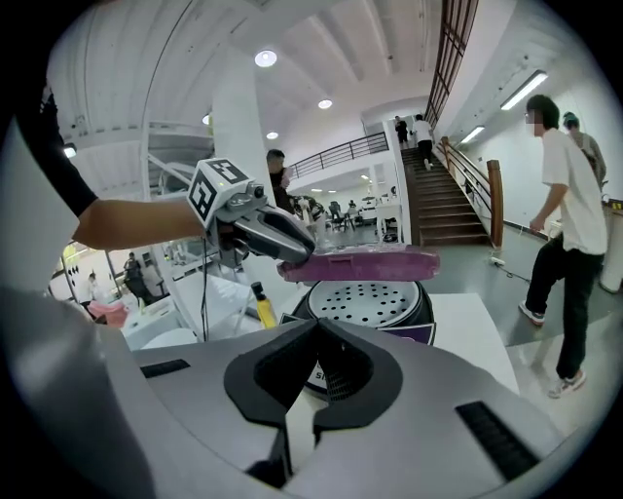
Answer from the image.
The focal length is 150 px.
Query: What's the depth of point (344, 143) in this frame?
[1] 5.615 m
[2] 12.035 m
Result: [1] 5.615 m
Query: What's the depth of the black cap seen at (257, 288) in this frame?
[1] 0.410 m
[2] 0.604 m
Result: [1] 0.410 m
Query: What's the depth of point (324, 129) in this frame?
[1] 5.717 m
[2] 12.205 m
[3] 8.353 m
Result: [1] 5.717 m
